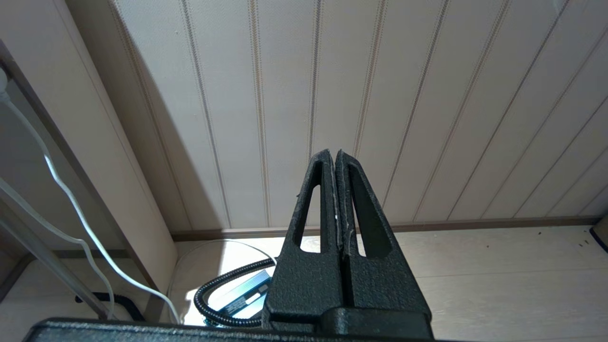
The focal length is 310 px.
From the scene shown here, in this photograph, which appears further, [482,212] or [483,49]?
[482,212]

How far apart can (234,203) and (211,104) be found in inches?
13.06

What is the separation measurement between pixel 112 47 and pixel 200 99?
177 millimetres

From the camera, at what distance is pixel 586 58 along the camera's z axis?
547mm

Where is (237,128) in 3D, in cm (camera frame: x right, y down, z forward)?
(-15.3, -9.7, 69.0)

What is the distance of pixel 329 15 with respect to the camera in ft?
1.70

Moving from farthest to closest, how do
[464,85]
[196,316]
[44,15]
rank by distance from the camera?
[196,316], [464,85], [44,15]

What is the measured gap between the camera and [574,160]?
2.369ft

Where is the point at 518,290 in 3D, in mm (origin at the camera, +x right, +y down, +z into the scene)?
(524, 293, 736)

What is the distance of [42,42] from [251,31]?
311 mm

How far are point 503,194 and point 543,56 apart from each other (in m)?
0.40

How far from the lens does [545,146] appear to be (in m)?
0.69

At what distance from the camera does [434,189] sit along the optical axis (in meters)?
0.81

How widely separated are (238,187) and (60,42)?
480 millimetres

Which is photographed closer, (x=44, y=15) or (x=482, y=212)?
(x=44, y=15)

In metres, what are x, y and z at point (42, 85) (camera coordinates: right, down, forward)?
(-0.375, -0.123, 0.431)

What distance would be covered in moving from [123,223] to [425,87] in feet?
2.19

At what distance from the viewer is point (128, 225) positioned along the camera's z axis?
635 millimetres

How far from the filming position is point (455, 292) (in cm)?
74.2

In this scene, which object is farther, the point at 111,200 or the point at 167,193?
the point at 167,193

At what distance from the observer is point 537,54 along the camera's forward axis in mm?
544

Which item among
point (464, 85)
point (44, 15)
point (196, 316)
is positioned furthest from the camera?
point (196, 316)

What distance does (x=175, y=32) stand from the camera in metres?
0.55
